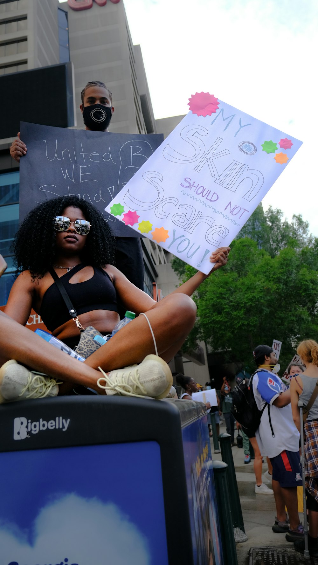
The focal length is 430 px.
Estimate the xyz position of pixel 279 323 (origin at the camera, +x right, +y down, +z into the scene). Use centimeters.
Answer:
(719, 244, 2548)

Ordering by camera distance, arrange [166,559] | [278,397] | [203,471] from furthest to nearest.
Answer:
1. [278,397]
2. [203,471]
3. [166,559]

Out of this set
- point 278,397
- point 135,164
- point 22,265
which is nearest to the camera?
point 22,265

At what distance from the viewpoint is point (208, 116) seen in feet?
8.46

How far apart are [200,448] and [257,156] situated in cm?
162

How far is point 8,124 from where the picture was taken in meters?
17.1

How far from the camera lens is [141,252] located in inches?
125

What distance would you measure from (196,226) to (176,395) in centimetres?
128

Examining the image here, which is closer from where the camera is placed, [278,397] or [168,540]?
[168,540]

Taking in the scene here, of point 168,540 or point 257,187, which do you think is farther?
point 257,187

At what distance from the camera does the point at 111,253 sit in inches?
103

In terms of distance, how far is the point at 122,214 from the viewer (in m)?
2.36

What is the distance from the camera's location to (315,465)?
3717 mm

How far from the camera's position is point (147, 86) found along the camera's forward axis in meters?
48.8

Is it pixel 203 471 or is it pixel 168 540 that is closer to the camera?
pixel 168 540

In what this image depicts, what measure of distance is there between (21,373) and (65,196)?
1.54 metres

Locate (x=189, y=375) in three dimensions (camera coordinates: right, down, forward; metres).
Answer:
(2.66, 8.04, 37.03)

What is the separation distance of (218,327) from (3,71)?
18.9 meters

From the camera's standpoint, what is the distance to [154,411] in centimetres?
109

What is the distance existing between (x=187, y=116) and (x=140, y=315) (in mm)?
1584

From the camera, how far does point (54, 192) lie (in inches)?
117

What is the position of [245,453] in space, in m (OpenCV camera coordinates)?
(1.81, 3.59, 8.95)

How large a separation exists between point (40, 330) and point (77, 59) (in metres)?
39.7
